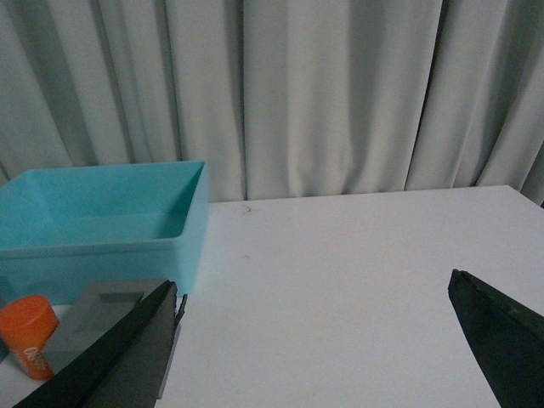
Q: For this image, determine the depth of the square-recess cube at (98, 314).
(A) 1652 mm (B) 760 mm (C) 349 mm (D) 3594 mm
A: C
Q: For this image, determine the depth of the spot at (200, 127).
(A) 413 mm (B) 293 mm (C) 583 mm (D) 208 mm
A: C
Q: For this image, determine the depth of the spot at (262, 141).
(A) 341 mm (B) 601 mm (C) 110 mm (D) 193 mm
A: B
Q: For this image, determine the depth of the spot at (141, 383).
(A) 40 mm (B) 78 mm
A: B
Q: For this image, determine the depth of the cylinder at (27, 334).
(A) 329 mm (B) 161 mm
A: A
Q: For this image, determine the depth of the spot at (480, 292).
(A) 87 mm (B) 56 mm (C) 134 mm
A: A
Q: what is distance of the spot at (245, 280) to the camera
(A) 685 mm (B) 484 mm (C) 970 mm (D) 1373 mm
A: B
Q: Where along the depth axis is the spot at (461, 110), counting from the camera?
(A) 159 mm (B) 378 mm (C) 583 mm (D) 246 mm
A: C
